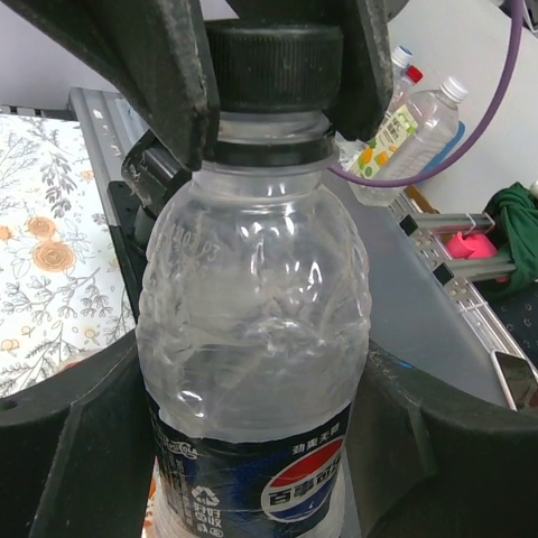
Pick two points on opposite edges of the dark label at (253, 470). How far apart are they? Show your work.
Real size ≈ 4.4 cm
Edges: (160, 469), (336, 472)
Size in pixels = √((336 − 160)² + (472 − 469)²) = 176 px
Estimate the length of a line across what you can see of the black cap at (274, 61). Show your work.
Real size ≈ 1.3 cm
Edges: (274, 24), (274, 112)
Size in pixels = 112 − 24 = 88 px
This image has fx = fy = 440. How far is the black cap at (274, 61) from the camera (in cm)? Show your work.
Depth = focal length × real size / size in pixels = 440 × 1.3 / 88 = 6.5 cm
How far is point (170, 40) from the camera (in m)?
0.061
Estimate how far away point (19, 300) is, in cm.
40.5
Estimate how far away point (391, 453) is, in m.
0.080
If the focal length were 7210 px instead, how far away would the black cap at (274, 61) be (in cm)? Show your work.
Depth = focal length × real size / size in pixels = 7210 × 1.3 / 88 = 106.5 cm
